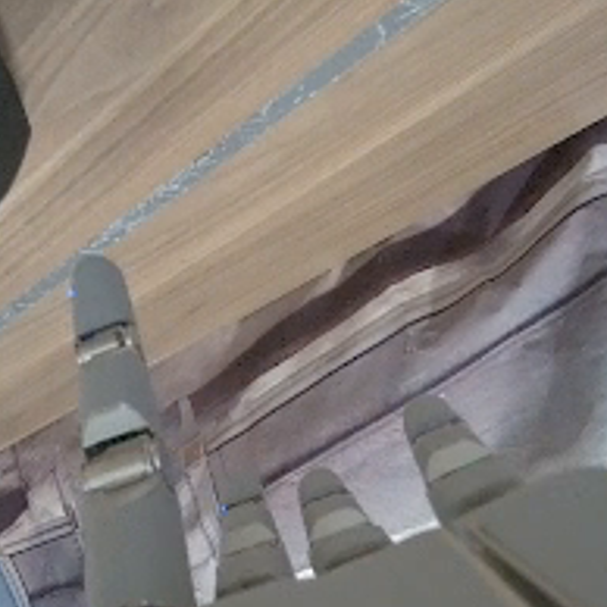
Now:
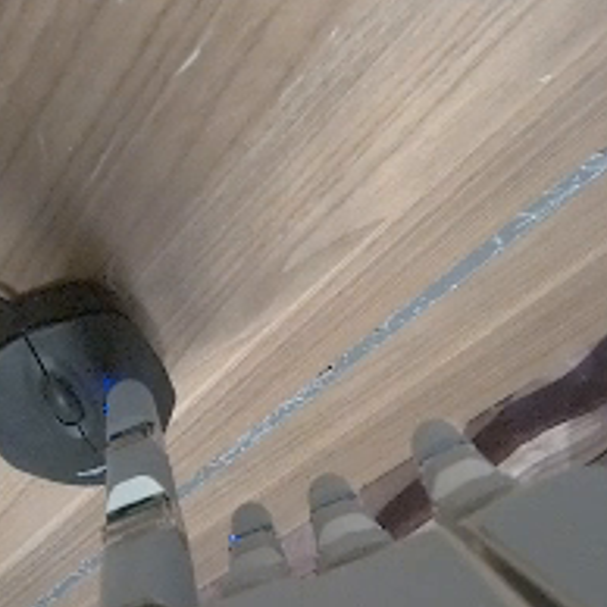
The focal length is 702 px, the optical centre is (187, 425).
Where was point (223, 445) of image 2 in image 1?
[95, 229]
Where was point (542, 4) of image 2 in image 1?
out of view
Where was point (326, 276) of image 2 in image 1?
[201, 28]
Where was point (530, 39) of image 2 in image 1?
out of view
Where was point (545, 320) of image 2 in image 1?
[426, 150]
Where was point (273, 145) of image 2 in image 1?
out of view
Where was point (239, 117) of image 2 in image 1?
out of view
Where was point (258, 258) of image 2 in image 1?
out of view
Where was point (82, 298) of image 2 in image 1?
out of view
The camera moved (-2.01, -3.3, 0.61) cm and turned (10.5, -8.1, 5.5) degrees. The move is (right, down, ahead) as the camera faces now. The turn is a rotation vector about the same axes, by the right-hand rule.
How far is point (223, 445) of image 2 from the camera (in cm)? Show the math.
Match in image 1: (95, 229)
Lens distortion: small, but non-square pixels can throw off triangulation
Estimated depth ≈ 37.4 cm
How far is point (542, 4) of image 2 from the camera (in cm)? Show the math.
Match in image 1: out of view, so can't triangulate
Estimated depth ≈ 17.6 cm
